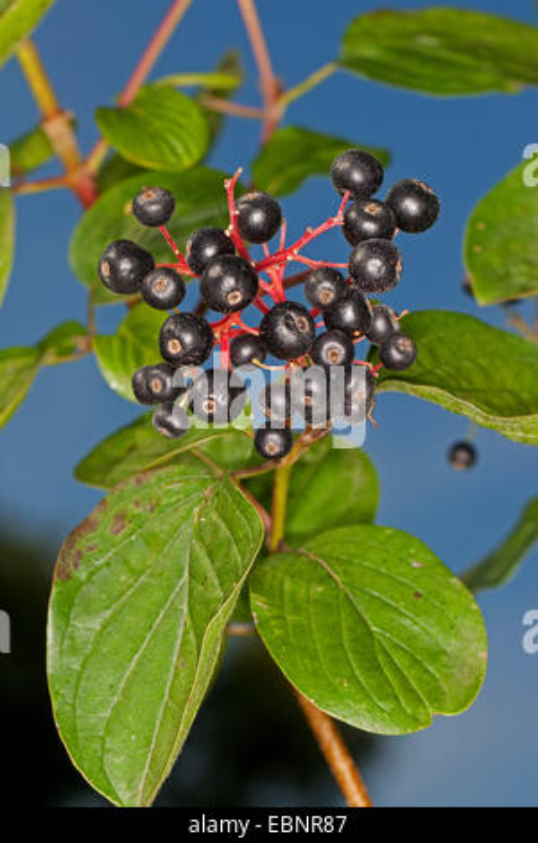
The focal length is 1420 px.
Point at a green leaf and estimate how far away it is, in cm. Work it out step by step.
Pixel: (146, 623)
Opposite edges: (99, 791), (192, 458)
Size in pixels = sqrt((192 - 99)^2 + (791 - 458)^2) = 346 px
Real size: about 4.5 cm
Depth = focal length * real size / size in pixels = 1420 * 4.5 / 346 = 18.5 cm
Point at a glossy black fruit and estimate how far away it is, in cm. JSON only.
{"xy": [228, 284], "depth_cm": 16.8}
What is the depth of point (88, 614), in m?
0.185
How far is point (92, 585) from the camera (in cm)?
18.7
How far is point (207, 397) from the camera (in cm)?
17.6
